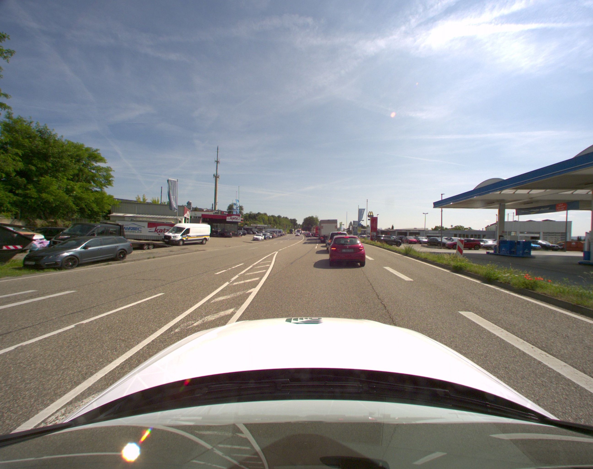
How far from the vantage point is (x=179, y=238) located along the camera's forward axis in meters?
23.9

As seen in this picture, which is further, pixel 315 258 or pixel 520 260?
pixel 520 260

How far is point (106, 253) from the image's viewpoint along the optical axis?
1258 centimetres

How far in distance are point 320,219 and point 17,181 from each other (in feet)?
102

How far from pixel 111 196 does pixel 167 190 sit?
21.8 ft

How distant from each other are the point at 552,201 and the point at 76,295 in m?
32.8

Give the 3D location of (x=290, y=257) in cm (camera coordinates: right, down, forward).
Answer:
(-69, 159, 1449)

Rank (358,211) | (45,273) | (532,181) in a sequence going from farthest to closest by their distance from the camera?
1. (358,211)
2. (532,181)
3. (45,273)

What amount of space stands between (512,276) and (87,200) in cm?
3350

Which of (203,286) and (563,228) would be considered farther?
(563,228)

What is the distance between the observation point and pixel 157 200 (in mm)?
59944

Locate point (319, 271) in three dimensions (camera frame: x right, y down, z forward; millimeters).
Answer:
(799, 1560, 9243)

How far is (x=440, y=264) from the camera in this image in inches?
406

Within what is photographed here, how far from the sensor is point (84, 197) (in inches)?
890

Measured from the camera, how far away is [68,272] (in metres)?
9.75

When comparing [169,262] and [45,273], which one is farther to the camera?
[169,262]

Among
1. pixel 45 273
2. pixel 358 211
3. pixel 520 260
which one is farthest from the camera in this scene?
pixel 358 211

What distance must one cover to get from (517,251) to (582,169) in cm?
1076

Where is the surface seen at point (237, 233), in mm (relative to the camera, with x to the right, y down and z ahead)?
(-15221, 84, 53686)

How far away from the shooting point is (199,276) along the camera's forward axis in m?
8.25

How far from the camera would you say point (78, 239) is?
12.0 metres

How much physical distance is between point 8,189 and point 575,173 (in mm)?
37753

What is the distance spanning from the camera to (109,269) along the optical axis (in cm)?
1056
